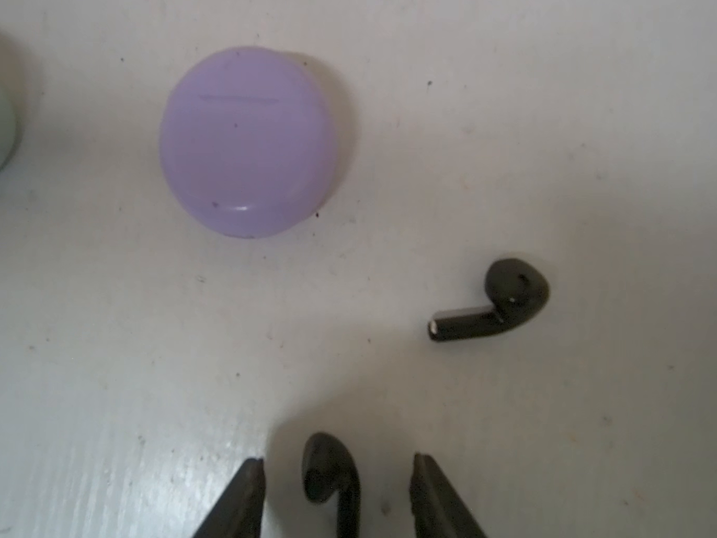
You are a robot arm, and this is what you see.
- How far off is the surface at (89, 221) from whoever took this picture?
- 107 mm
- Compute the depth of the surface at (683, 95) in camera coordinates.
- 111 mm
- What distance is the surface at (427, 421) from the camera at?
- 100 mm
- Work out how far the surface at (673, 282) is from the camera's viewpoint.
- 104 mm
